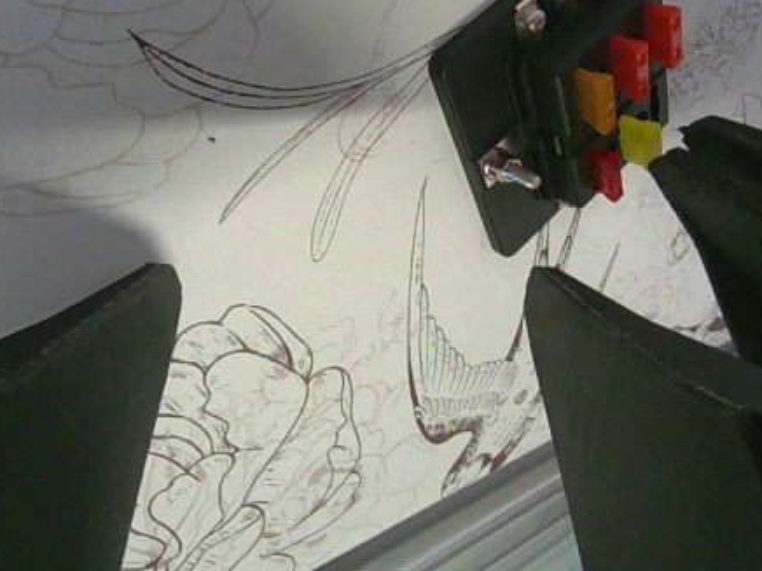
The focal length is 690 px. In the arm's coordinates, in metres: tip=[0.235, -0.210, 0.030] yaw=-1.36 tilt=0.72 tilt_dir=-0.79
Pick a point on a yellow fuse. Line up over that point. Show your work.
Yellow fuse: pixel (640, 137)
Going straight down, the gripper lands at: (266, 226)
Offset right in the picture ~ 0.108 m
Offset up in the picture ~ 0.006 m
Picture right, in the arm's axes = (cos(yaw), sin(yaw)) = (cos(-1.36), sin(-1.36)) = (0.209, -0.978)
Picture up, in the arm's axes = (-sin(yaw), cos(yaw)) = (0.978, 0.209)
Move = offset right * picture right + offset up * picture up = 0.108 * (0.209, -0.978) + 0.006 * (0.978, 0.209) = (0.028, -0.104) m
New position = tip + move = (0.235, -0.210) + (0.028, -0.104) = (0.263, -0.314) m
Length of the move = sqrt(0.028**2 + (-0.104)**2) = 0.108 m
Lined up before moving (within 0.02 m)? 0.108 >= 0.02, so no
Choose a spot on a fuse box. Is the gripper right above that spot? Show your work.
Fuse box: pixel (551, 84)
Going straight down, the gripper lands at: (266, 226)
Offset right in the picture ~ 0.076 m
Offset up in the picture ~ 0.026 m
Picture right, in the arm's axes = (cos(yaw), sin(yaw)) = (cos(-1.36), sin(-1.36)) = (0.209, -0.978)
Picture up, in the arm's axes = (-sin(yaw), cos(yaw)) = (0.978, 0.209)
Move = offset right * picture right + offset up * picture up = 0.076 * (0.209, -0.978) + 0.026 * (0.978, 0.209) = (0.041, -0.069) m
New position = tip + move = (0.235, -0.210) + (0.041, -0.069) = (0.276, -0.279) m
Length of the move = sqrt(0.041**2 + (-0.069)**2) = 0.080 m
Lined up (within 0.02 m)? 0.080 >= 0.02, so no
